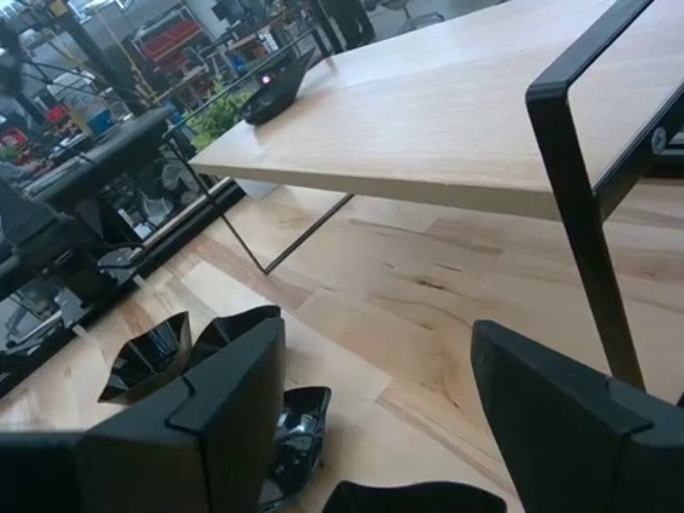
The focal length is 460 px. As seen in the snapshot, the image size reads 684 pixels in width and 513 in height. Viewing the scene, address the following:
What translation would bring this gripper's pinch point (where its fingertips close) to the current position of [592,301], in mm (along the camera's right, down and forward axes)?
(70, -5, 38)

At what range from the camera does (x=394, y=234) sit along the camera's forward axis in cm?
44.8

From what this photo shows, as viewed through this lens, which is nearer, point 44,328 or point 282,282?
point 282,282

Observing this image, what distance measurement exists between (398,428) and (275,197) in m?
0.474

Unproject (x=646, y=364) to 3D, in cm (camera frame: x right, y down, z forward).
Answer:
(15.3, 5.4, 23.4)

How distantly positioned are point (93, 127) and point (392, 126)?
4.457ft

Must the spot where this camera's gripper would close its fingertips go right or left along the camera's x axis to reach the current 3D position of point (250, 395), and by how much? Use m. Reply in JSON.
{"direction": "left", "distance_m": 0.024}

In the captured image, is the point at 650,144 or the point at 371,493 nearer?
the point at 650,144

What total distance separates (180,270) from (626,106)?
1.955ft

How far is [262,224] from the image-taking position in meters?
0.633

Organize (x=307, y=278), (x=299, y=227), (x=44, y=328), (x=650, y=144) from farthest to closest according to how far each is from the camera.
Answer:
(x=44, y=328) → (x=299, y=227) → (x=307, y=278) → (x=650, y=144)

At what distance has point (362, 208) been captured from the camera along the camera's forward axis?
0.522 m

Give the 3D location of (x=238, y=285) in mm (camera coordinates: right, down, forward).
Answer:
(-117, 33, 524)

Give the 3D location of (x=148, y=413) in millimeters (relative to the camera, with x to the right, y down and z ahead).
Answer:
(-26, 22, 63)

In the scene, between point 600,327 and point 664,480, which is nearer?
point 664,480

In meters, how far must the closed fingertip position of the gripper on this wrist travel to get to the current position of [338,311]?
0.285

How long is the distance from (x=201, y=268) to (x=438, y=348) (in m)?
0.398

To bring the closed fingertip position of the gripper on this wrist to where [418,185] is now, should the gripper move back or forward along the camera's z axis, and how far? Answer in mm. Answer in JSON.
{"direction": "forward", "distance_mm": 73}

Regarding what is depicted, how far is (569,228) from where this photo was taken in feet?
0.437

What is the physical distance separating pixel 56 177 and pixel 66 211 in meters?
0.093

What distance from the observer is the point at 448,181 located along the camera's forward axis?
16.9 centimetres

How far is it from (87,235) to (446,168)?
639 mm

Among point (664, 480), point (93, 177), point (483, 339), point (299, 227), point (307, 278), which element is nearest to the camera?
point (664, 480)

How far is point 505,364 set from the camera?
0.090m

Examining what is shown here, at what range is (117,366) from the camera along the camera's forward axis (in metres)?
0.446

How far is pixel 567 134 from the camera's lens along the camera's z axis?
0.115m

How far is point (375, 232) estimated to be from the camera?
1.532 feet
